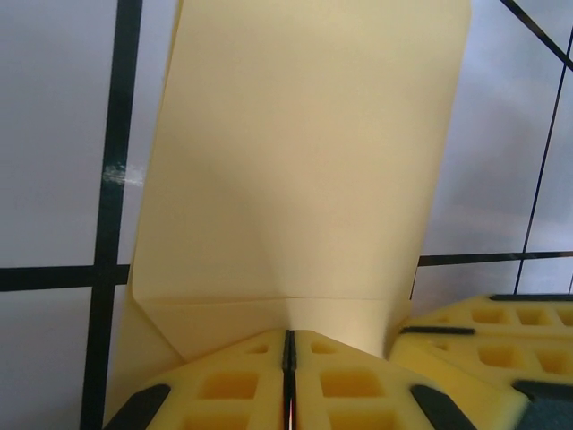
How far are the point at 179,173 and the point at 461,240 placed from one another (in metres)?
0.119

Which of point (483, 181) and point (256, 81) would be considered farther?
point (483, 181)

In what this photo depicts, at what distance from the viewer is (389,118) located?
10.4 centimetres

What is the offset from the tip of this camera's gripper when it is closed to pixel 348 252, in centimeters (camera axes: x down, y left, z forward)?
(-2.4, -1.7, 1.0)

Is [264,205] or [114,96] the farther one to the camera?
[264,205]

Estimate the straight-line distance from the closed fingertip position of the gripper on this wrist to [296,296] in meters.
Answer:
0.013

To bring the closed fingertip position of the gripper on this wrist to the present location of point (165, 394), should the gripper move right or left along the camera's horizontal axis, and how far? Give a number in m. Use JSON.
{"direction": "left", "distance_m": 0.022}

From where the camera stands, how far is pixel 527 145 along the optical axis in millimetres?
165

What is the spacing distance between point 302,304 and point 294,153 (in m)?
0.040

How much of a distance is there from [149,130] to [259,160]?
25mm

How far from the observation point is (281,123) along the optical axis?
83mm

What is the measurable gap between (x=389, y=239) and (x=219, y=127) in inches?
2.65

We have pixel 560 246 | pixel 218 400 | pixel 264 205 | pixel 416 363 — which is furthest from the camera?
pixel 560 246

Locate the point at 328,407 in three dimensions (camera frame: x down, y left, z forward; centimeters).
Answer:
(3.2, -0.7, 5.8)

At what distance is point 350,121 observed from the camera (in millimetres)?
95

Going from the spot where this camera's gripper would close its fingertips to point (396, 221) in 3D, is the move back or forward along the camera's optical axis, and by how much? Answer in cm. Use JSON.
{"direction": "forward", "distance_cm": 2.1}

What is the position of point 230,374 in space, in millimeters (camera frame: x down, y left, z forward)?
(32, 11, 72)

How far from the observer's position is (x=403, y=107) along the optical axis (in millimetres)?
107

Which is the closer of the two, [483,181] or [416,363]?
[416,363]

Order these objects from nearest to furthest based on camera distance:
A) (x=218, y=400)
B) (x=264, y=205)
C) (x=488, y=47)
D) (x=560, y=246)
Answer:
1. (x=218, y=400)
2. (x=264, y=205)
3. (x=488, y=47)
4. (x=560, y=246)

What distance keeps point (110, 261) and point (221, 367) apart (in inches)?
1.19

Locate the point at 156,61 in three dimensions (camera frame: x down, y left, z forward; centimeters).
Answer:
(-2.8, 2.4, 6.4)

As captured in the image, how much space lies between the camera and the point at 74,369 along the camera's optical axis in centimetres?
6.5

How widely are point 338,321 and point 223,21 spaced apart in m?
0.085

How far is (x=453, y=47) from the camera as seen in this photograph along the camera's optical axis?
11.7 centimetres

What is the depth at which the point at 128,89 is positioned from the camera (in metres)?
0.062

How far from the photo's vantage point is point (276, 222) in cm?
8.7
